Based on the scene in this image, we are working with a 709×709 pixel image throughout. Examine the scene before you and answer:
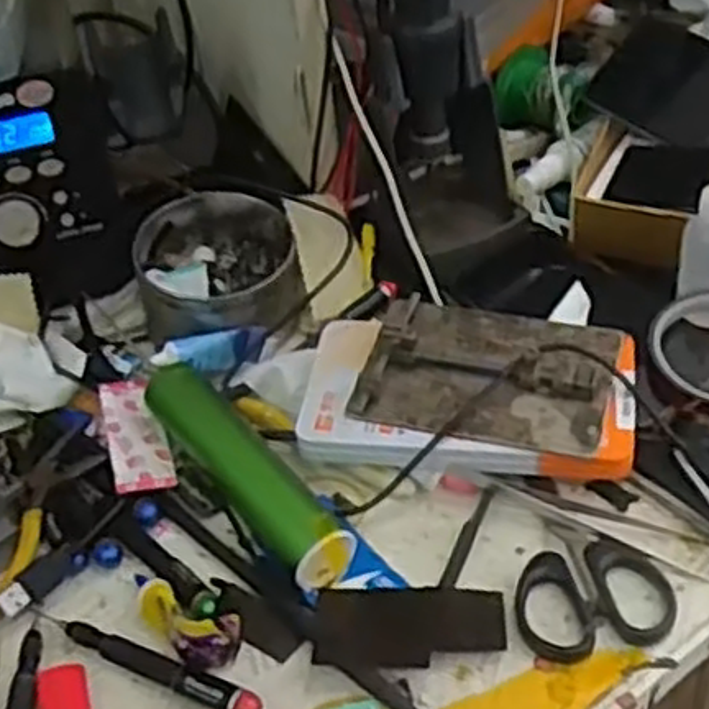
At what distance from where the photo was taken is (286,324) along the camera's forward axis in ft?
2.188

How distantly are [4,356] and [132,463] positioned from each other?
12.7 centimetres

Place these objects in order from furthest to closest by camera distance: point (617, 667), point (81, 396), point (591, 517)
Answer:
point (81, 396) > point (591, 517) > point (617, 667)

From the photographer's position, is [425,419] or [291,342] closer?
[425,419]

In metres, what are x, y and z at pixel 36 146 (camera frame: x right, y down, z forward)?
(-0.188, -0.123, 0.655)

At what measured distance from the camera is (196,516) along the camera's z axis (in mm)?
571

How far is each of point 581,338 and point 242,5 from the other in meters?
0.299

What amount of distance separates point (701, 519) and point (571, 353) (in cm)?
10.6

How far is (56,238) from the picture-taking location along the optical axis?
68.2cm

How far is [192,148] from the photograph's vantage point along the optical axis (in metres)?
0.879

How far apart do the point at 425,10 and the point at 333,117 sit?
0.095 metres

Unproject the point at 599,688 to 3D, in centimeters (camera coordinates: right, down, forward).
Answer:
(10.7, 14.5, 47.4)

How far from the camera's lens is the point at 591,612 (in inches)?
19.58

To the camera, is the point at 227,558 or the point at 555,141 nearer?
the point at 227,558

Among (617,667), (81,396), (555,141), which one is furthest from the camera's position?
(555,141)

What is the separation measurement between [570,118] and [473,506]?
34.0 cm

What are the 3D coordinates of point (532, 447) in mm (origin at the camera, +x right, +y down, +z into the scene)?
(88, 46, 542)

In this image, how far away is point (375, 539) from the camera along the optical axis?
1.825 ft

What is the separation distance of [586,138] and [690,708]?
37.8 centimetres

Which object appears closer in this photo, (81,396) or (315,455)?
(315,455)

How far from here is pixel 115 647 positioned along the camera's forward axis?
0.510 metres

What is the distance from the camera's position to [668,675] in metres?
0.478

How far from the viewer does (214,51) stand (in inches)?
29.43
